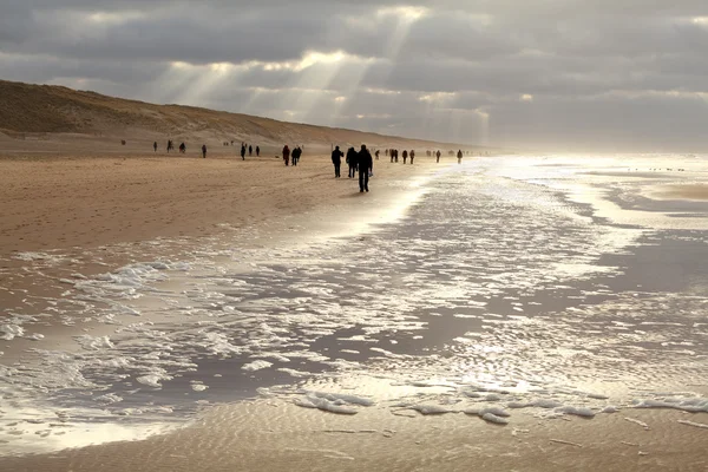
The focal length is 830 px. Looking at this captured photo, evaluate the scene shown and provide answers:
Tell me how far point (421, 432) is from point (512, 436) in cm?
58

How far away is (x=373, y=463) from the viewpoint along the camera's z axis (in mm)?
4844

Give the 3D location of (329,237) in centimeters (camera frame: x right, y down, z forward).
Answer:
(-49, 4, 1700)

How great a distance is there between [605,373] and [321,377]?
2.35 m

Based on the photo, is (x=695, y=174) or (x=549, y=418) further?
(x=695, y=174)

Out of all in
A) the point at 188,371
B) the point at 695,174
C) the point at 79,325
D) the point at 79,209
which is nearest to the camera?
the point at 188,371

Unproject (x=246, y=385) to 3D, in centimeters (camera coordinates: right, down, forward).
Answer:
(-85, 117, 652)

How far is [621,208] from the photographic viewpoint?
26766mm

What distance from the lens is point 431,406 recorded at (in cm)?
593

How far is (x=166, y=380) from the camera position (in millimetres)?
6617

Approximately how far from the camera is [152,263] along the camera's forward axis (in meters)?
12.7

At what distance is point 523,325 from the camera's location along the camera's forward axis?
28.9ft

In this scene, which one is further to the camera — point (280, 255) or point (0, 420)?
point (280, 255)

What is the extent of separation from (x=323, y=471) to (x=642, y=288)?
7.69 m

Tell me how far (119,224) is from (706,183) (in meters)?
39.5

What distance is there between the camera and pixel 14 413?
5680 mm

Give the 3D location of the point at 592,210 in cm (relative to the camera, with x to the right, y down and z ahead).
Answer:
(732, -78, 2550)

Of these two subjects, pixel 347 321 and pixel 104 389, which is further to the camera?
pixel 347 321

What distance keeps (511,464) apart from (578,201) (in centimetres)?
2674

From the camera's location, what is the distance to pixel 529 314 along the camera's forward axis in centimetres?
936

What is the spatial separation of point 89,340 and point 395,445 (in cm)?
393

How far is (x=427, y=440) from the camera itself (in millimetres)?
5234

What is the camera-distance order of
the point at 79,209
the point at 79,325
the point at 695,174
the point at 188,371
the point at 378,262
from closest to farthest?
the point at 188,371, the point at 79,325, the point at 378,262, the point at 79,209, the point at 695,174
